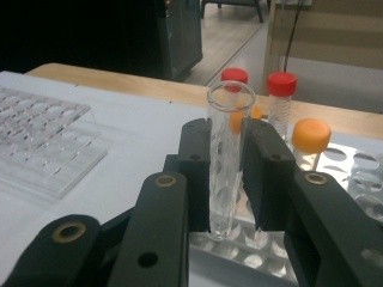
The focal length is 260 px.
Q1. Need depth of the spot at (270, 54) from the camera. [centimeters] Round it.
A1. 146 centimeters.

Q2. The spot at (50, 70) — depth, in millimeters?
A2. 619 millimeters.

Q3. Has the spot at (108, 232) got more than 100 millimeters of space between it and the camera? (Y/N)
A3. N.

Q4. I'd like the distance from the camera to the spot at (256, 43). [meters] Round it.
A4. 2.57 meters.

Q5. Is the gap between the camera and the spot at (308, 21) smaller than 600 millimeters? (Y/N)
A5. N.

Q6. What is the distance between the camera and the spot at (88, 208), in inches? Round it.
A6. 11 inches.

